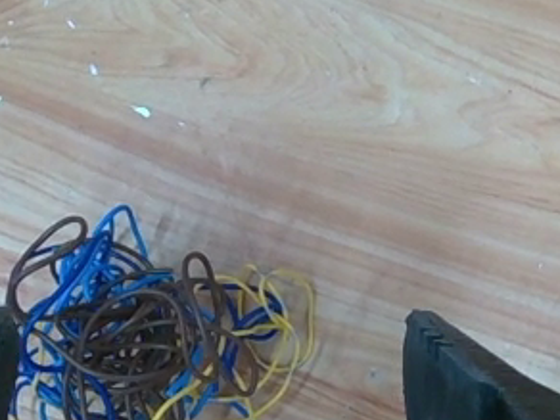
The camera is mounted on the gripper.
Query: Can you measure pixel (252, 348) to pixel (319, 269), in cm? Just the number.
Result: 3.6
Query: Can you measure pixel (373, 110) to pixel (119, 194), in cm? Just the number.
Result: 9.8
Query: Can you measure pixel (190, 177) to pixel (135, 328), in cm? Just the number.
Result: 8.1
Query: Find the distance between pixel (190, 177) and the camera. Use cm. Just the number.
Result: 30.3
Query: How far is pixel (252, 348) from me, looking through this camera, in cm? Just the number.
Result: 29.0
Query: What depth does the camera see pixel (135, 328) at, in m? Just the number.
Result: 0.237
